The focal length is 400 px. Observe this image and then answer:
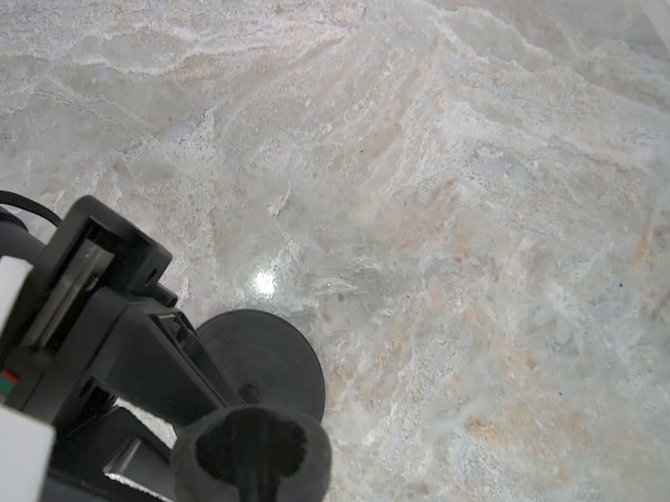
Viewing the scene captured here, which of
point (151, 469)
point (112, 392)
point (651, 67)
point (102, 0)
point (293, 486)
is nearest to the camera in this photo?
point (293, 486)

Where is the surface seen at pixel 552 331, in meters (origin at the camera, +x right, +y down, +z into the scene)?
(0.165, 0.061, 0.343)

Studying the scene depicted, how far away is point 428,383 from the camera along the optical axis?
315 millimetres

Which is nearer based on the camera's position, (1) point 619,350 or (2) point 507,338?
(2) point 507,338

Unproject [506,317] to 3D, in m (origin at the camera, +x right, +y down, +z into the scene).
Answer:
(0.129, 0.050, 0.335)

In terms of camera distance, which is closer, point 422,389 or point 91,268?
point 91,268

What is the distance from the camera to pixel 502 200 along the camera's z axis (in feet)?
1.129

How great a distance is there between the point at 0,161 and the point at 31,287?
0.237m

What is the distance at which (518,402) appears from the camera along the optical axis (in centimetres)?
33.0

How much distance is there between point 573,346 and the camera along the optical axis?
0.346 meters

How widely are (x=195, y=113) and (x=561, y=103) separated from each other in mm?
288

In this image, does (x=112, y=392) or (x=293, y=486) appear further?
(x=112, y=392)

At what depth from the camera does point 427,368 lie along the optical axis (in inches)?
12.43

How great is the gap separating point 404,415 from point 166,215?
0.228 metres

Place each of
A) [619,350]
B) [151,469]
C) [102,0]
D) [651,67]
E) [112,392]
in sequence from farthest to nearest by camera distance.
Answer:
[651,67] → [619,350] → [102,0] → [151,469] → [112,392]

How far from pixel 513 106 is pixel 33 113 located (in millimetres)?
366

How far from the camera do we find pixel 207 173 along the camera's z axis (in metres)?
0.291

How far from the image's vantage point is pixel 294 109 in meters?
0.312

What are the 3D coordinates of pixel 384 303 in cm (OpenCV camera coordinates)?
(3.4, 3.9, 31.3)

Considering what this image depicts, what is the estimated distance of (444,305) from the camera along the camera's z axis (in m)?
0.324

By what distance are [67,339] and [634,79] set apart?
44.4 cm

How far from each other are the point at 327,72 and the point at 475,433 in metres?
0.282

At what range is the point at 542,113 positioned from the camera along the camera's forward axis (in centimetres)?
36.0
